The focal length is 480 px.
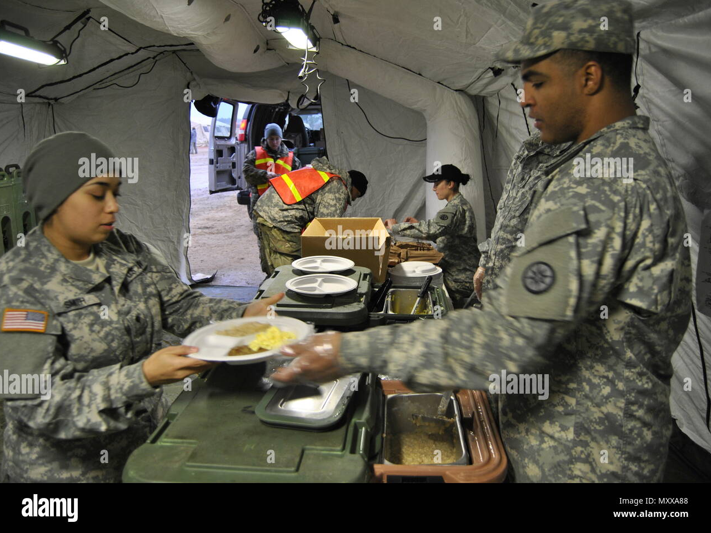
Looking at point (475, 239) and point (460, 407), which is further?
point (475, 239)

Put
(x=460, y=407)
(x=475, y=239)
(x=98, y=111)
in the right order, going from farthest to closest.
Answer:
1. (x=98, y=111)
2. (x=475, y=239)
3. (x=460, y=407)

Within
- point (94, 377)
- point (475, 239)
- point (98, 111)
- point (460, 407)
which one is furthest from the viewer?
point (98, 111)

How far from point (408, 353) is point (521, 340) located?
0.99 ft

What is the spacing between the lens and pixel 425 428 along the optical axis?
5.97ft

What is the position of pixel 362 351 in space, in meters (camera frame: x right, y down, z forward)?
(0.02, 0.24, 1.38)

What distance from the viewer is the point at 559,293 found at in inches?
45.5

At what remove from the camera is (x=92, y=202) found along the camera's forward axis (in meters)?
1.59

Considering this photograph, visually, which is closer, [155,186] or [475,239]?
[475,239]

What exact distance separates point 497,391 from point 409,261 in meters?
2.54

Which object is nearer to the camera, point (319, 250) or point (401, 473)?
point (401, 473)

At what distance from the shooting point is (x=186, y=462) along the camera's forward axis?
129cm

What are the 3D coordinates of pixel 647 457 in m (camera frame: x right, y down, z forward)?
(0.84, 0.55, 1.40)

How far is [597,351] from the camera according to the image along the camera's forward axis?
53.0 inches

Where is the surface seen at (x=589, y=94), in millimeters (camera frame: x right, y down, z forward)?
(635, -469, 1316)

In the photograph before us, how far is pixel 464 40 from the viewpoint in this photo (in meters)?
3.53

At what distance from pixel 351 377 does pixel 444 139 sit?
4397 millimetres

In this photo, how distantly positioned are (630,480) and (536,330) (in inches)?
24.3

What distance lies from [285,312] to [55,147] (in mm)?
1056

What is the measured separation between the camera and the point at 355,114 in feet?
24.0

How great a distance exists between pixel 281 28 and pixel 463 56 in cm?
153

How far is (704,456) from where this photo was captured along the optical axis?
2.86 m

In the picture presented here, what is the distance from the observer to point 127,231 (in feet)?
20.6
